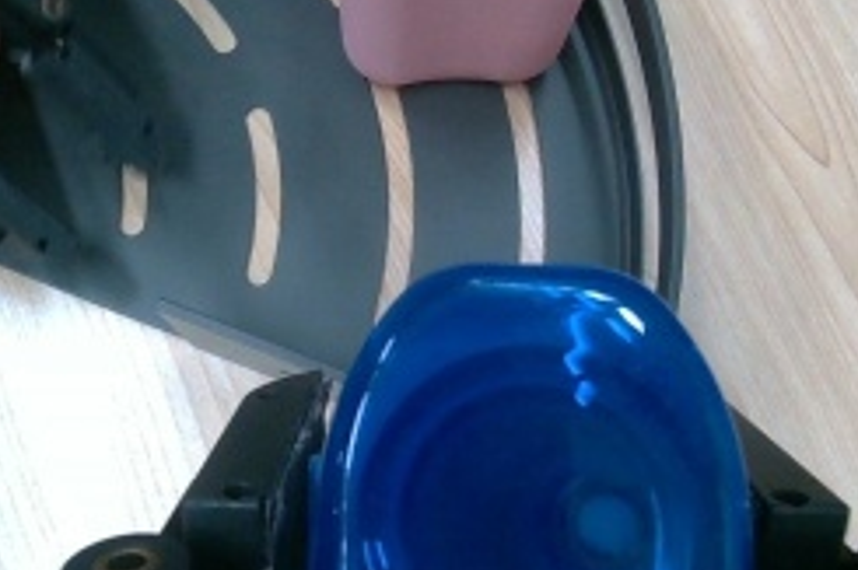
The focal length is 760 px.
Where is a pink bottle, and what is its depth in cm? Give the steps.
Location: (425, 29)
Edge pixels: (344, 33), (565, 33)
Size in pixels = 565 - 344 = 221 px
Real size ~ 6.1 cm
Distance from the camera = focal length * real size / size in pixels = 760 * 6.1 / 221 = 21.0 cm
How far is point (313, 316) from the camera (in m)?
0.22
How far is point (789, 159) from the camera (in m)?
0.24
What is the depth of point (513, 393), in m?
0.07
